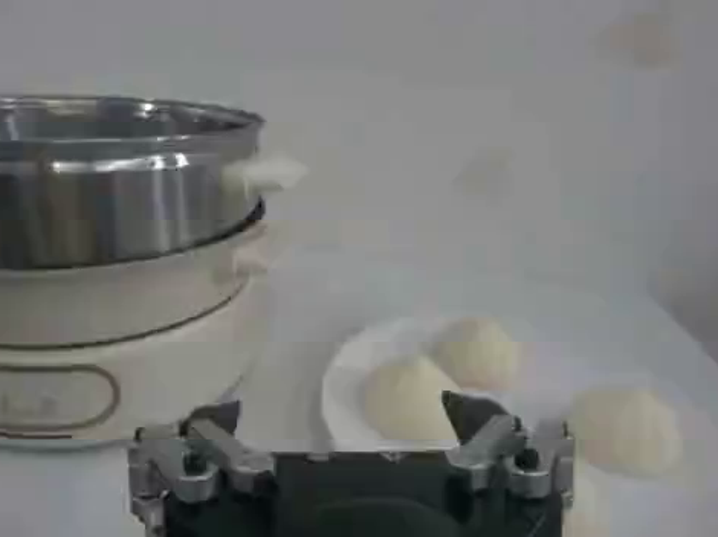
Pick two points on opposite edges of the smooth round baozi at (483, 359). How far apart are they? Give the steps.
True size: about 8.4 cm
Edge pixels: (448, 327), (511, 385)
Apparent size = sqrt((511 - 448)^2 + (385 - 327)^2) = 86 px
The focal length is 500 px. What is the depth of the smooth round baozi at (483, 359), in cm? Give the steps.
Depth = focal length * true size / apparent size = 500 * 8.4 / 86 = 48.8 cm
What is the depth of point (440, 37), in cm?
65.1
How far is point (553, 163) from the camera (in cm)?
68.6
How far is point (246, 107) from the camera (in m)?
0.730
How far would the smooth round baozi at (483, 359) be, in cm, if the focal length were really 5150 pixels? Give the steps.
Depth = focal length * true size / apparent size = 5150 * 8.4 / 86 = 503.0 cm
